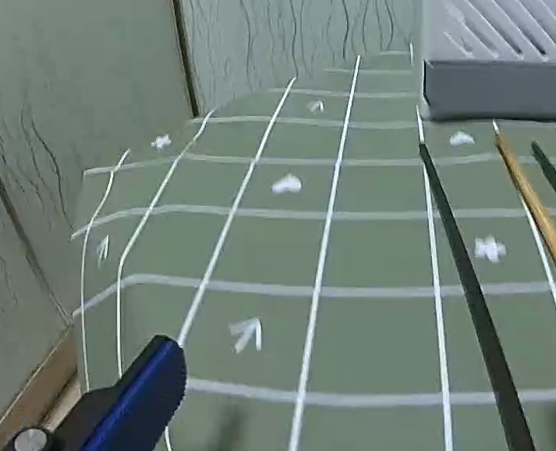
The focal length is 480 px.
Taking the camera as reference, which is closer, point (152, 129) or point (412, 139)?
point (412, 139)

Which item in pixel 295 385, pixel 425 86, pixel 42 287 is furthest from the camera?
pixel 42 287

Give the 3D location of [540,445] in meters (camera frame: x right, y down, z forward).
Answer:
(0.079, 0.071, 0.123)

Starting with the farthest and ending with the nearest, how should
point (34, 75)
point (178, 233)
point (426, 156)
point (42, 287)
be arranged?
point (42, 287) > point (34, 75) > point (426, 156) > point (178, 233)

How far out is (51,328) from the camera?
2.196 ft

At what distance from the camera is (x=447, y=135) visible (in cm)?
27.6

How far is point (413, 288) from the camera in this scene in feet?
0.611

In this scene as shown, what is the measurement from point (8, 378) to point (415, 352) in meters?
0.640

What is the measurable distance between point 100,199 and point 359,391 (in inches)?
7.79

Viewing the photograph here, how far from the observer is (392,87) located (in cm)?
35.0

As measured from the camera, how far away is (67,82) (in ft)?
2.061

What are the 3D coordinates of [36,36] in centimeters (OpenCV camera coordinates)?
(-34.0, -24.4, 55.6)

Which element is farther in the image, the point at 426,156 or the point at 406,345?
the point at 426,156

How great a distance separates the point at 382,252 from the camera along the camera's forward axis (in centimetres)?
20.5

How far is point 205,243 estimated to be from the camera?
22.5 centimetres

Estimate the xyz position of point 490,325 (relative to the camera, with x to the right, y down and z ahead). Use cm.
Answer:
(7.8, 3.8, 16.3)

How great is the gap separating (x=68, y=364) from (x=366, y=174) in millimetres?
647

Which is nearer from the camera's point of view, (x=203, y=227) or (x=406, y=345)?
(x=406, y=345)

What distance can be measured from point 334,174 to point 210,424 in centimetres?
15.4

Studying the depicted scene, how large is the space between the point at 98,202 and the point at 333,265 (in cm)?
15.6

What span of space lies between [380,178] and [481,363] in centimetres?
12.5

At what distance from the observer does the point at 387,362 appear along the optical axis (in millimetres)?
161

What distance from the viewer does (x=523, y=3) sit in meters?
0.240
